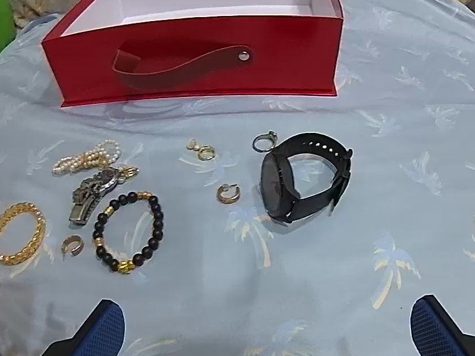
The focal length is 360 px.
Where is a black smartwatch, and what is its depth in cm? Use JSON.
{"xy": [284, 206], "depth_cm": 23.9}
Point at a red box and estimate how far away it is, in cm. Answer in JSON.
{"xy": [237, 23], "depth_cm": 30.3}
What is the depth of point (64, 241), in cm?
24.0
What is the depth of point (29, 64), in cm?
45.4
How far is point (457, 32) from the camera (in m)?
0.50
